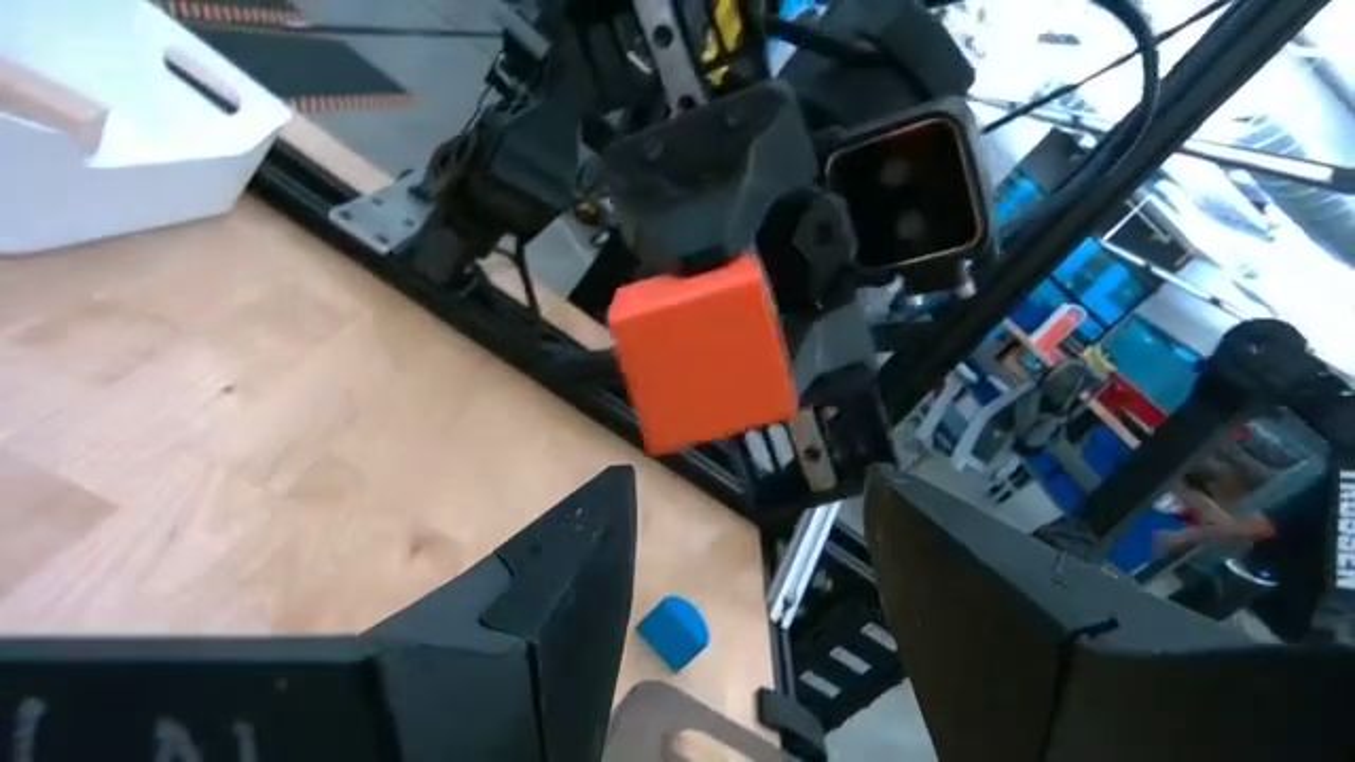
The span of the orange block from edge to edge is 31 mm.
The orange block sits 131 mm from the camera.
